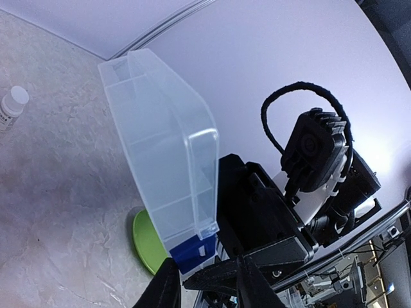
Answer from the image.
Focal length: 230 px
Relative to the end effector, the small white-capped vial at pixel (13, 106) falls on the left.
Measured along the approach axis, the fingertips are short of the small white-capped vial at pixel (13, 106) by 5.4 inches.
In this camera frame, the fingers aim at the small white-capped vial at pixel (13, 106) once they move up.
